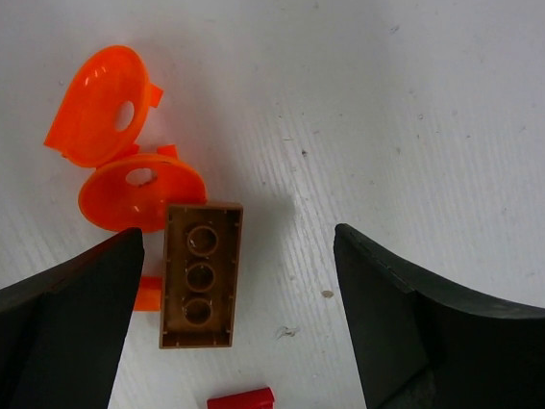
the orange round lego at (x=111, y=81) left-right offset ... Left by 0.05 m.
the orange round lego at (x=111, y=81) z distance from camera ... 0.15 m.
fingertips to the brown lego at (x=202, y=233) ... 0.02 m.
